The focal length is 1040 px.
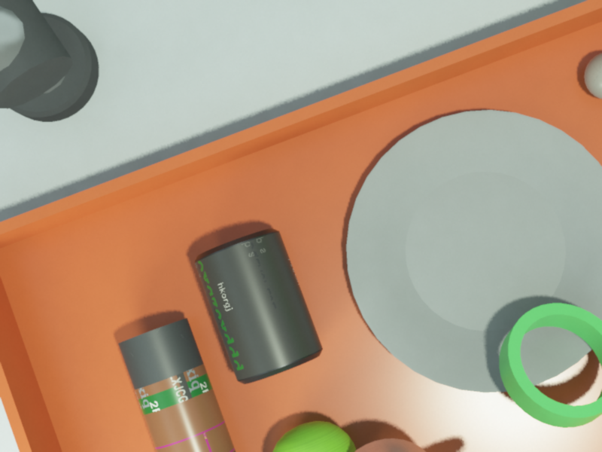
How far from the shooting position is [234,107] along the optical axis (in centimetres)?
90.0

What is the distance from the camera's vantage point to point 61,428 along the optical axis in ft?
2.920

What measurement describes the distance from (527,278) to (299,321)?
20.0 cm

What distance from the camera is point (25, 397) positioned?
849 mm

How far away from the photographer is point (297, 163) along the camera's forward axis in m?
0.892

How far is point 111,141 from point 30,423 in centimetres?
24.7

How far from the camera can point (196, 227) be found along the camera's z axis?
35.16 inches

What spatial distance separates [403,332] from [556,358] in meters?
0.126

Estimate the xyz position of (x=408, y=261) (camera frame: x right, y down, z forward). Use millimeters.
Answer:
(90, 29, 880)

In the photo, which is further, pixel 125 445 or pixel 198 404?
pixel 125 445

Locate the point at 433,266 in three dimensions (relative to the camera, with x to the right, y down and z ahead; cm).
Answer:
(11.2, 3.4, 87.9)

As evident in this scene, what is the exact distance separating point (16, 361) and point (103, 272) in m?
0.104

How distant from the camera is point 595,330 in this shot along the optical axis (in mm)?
832

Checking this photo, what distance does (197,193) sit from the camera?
2.935ft

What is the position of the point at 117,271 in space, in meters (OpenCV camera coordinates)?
(-0.158, 0.039, 0.894)

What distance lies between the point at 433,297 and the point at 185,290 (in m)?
0.211

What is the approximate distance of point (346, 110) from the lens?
85.2 centimetres

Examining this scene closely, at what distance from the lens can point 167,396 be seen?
0.827 meters

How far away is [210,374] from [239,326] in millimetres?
89

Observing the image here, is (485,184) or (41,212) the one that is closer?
(41,212)

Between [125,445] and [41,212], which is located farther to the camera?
[125,445]
